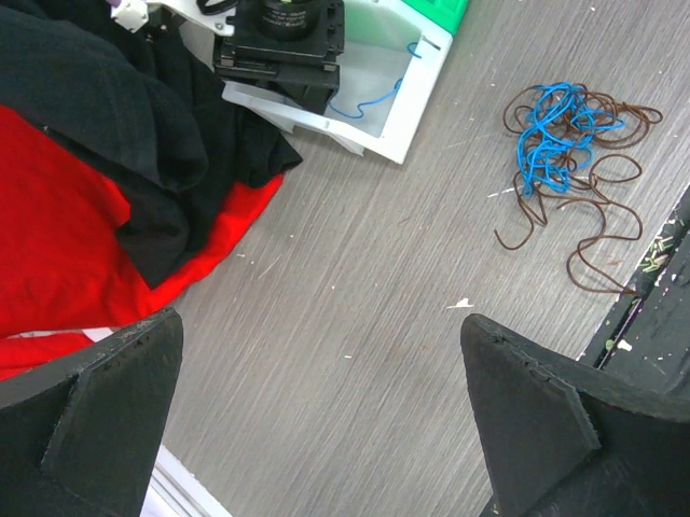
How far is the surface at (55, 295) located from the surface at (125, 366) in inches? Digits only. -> 15.4
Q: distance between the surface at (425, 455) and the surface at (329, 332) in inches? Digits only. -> 5.6
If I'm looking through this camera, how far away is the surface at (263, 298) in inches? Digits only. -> 19.5
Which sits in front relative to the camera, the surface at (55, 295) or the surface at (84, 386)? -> surface at (84, 386)
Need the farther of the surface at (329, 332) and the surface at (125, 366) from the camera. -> surface at (329, 332)
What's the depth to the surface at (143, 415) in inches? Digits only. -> 4.5
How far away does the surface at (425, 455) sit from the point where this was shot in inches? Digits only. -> 16.3
